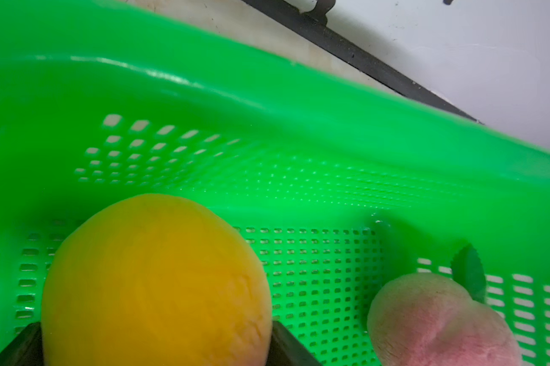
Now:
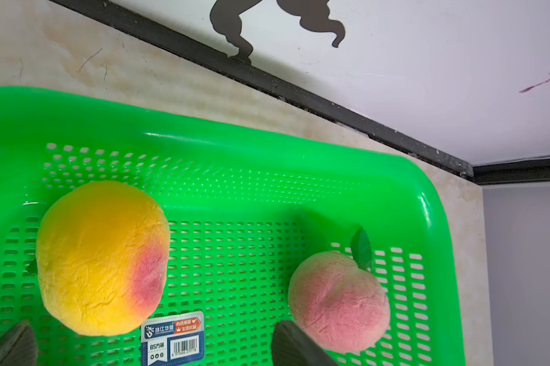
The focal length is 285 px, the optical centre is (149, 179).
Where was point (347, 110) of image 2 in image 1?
[429, 92]
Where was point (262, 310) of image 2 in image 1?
[334, 339]
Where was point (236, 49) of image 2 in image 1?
[313, 3]
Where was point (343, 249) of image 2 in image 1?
[436, 267]
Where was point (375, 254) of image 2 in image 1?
[488, 279]
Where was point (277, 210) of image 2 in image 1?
[358, 215]
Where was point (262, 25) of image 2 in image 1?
out of view
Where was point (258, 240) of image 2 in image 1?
[333, 252]
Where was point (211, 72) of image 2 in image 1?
[285, 30]
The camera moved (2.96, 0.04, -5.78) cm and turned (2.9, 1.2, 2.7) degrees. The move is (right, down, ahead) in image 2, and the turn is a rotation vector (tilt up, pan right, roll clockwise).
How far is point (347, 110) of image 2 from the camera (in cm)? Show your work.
In image 1: (429, 92)
Lens distortion: small
Corrected for the turn = (429, 92) rotated by (-2.9, -1.2, -2.7) degrees = (410, 97)
Disparity in x = 410 - 347 = 63 px
Pixels from centre = 410 - 149 = 261 px
Depth = (focal length * move right - pixels from centre * move ahead) / disparity = (285 * 2.96 - 261 * (-5.78)) / 63 = (843.6 - (-1508.58)) / 63 = 2352.18 / 63 = 37.3 cm
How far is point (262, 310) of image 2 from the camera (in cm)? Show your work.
In image 1: (334, 339)
Lens distortion: small, but non-square pixels can throw off triangulation
Depth by eye ~ 25.9 cm
